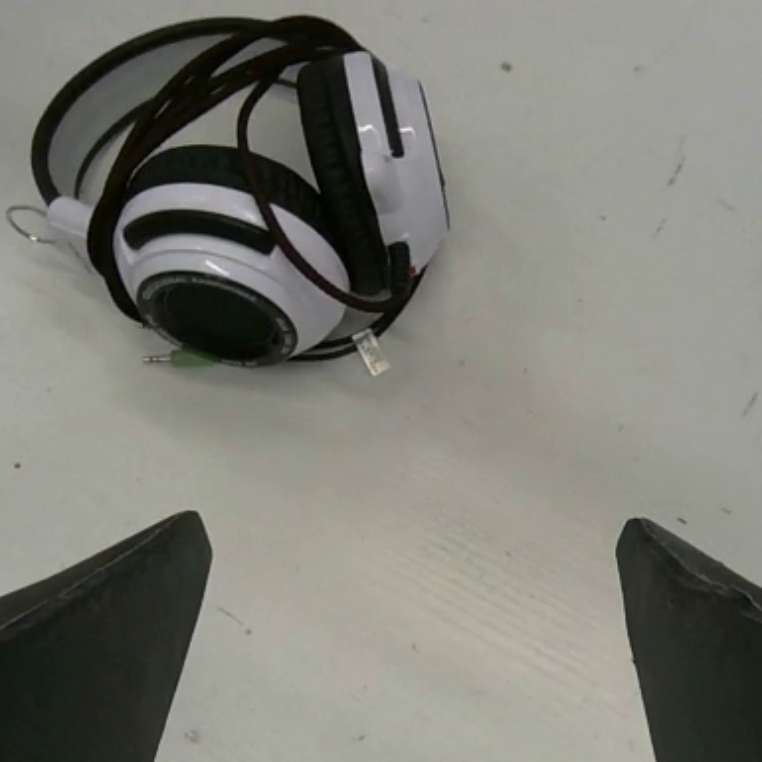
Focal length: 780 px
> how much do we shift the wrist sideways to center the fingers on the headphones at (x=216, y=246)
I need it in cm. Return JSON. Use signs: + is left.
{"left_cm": 8.0}
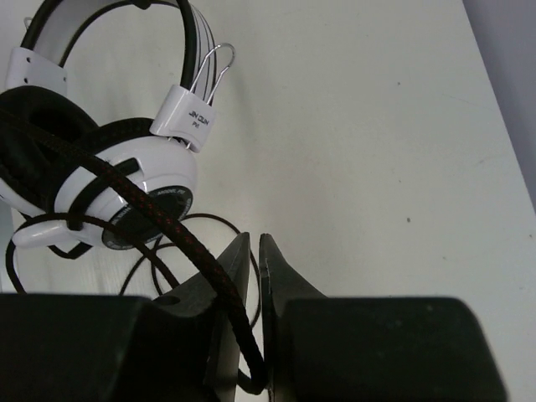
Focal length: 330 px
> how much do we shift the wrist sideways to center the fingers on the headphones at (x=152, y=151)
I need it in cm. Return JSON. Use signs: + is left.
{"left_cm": 6.6}
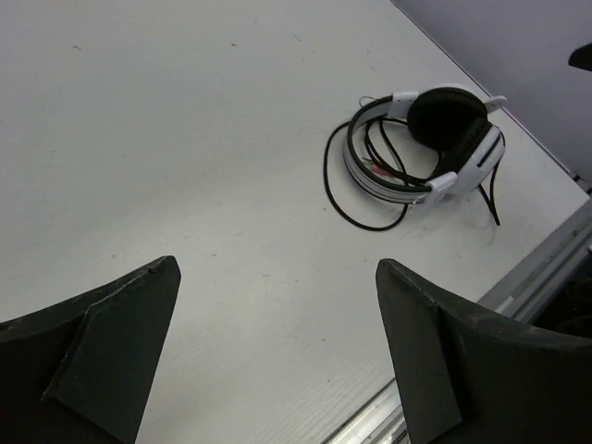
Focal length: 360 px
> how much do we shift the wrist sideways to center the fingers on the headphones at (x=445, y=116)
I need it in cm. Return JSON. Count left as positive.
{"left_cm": -20.8}
